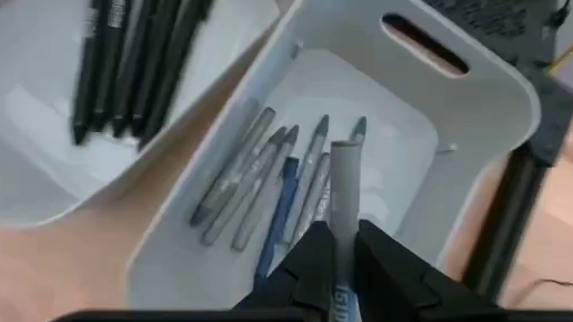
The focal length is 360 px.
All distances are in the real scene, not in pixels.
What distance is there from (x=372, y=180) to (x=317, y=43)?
3.95 inches

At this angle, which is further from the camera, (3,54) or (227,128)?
(3,54)

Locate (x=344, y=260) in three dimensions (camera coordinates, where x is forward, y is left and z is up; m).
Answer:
(0.093, -0.015, -0.026)

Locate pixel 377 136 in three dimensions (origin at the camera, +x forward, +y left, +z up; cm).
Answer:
(25.0, -6.4, 1.7)

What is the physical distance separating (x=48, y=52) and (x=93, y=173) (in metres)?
0.08

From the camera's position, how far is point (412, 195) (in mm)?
249

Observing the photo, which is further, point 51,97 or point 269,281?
point 51,97

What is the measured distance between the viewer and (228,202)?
0.23 m

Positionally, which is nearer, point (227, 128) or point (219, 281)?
point (227, 128)

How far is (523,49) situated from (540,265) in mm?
480

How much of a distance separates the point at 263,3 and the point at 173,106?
89mm

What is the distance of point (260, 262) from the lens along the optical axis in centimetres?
22.6

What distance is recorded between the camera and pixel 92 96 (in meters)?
0.22

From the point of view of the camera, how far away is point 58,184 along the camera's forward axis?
0.21 m

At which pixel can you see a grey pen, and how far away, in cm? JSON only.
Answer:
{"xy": [343, 212], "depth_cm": 9.3}

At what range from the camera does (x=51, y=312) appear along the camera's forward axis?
20.8cm

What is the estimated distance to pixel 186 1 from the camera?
233 millimetres

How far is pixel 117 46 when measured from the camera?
0.22m
